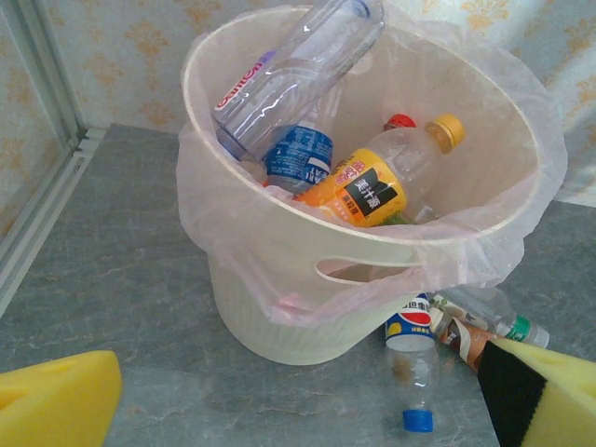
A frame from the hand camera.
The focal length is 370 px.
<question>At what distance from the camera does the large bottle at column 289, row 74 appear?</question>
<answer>Approximately 302 mm.</answer>
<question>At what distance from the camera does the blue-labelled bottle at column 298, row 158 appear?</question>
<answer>Approximately 321 mm.</answer>
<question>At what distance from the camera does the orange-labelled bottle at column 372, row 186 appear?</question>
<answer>Approximately 279 mm.</answer>
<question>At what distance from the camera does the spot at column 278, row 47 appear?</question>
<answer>Approximately 298 mm.</answer>
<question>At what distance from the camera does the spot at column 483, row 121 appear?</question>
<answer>Approximately 310 mm.</answer>
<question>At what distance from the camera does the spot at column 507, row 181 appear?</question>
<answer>Approximately 271 mm.</answer>
